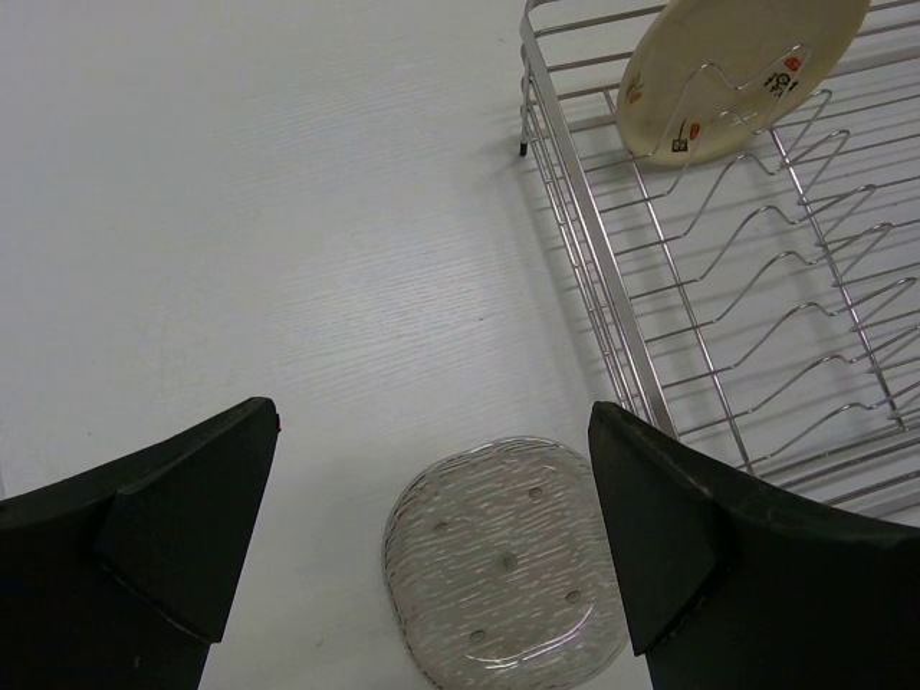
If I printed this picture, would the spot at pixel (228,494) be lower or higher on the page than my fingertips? lower
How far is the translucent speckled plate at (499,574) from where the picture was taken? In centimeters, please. 33.9
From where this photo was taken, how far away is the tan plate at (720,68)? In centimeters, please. 33.7
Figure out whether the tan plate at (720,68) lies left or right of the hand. right
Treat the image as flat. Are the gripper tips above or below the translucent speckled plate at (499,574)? above
